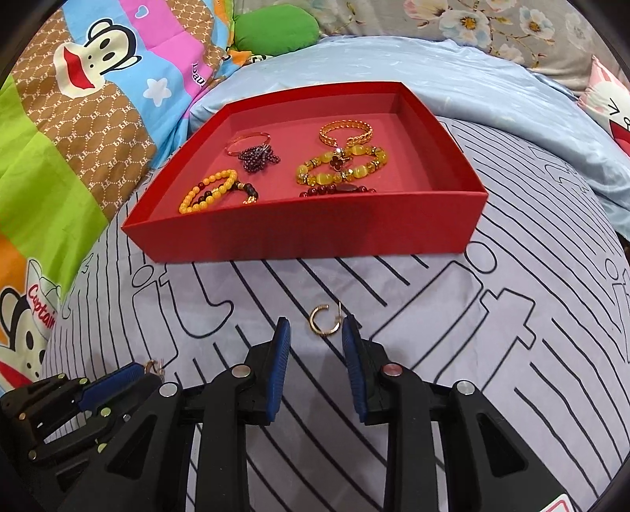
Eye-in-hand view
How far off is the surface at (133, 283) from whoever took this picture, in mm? about 174 millimeters
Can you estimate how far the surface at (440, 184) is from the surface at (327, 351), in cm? about 14.3 centimeters
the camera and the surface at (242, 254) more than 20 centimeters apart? no
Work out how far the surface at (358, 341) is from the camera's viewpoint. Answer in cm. about 9.7 centimeters
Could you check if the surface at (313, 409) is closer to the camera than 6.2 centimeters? no
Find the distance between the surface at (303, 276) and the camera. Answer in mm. about 149 millimeters
